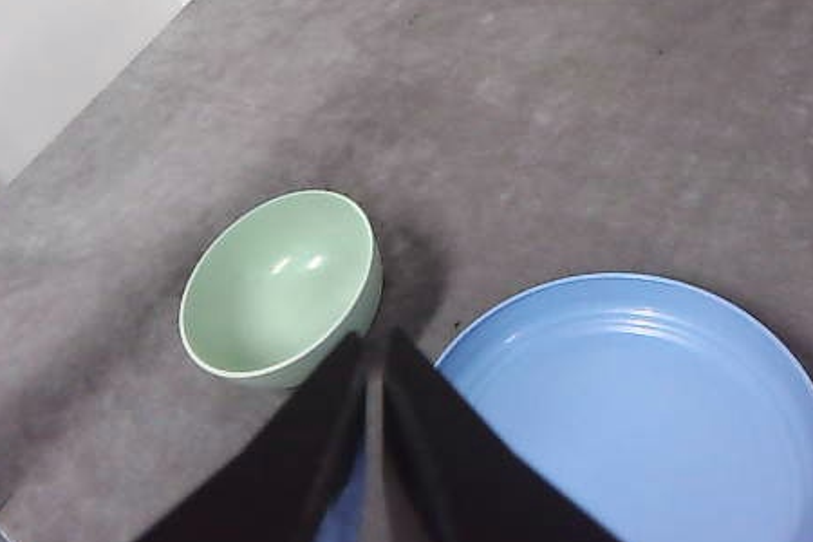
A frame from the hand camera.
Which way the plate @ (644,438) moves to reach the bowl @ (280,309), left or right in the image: left.
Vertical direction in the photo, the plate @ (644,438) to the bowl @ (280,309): up.
